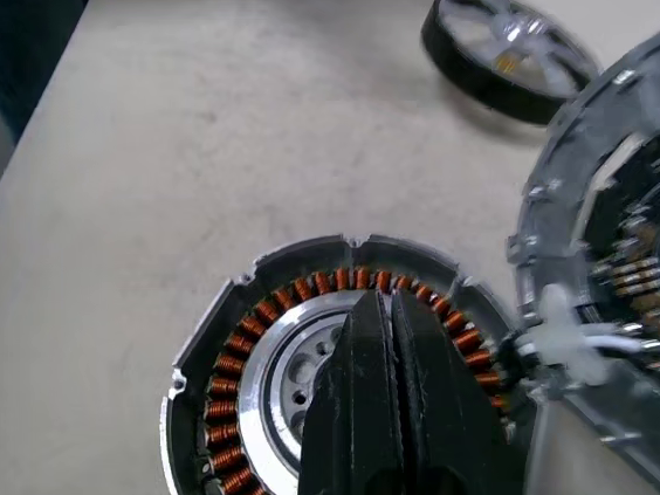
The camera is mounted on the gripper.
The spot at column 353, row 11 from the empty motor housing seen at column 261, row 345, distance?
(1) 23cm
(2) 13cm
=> 1
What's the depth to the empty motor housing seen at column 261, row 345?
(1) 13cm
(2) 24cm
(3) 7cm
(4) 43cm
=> 1
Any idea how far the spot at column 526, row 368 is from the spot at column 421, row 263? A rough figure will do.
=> 4cm.
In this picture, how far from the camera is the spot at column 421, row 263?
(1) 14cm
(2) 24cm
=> 1
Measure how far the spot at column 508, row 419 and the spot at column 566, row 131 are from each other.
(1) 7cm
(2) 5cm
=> 1
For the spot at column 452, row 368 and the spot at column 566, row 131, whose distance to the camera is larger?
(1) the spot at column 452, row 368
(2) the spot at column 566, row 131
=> 2
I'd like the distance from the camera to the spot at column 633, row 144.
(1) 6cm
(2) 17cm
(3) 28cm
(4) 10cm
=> 4
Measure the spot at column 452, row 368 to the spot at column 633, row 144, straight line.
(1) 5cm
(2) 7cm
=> 2
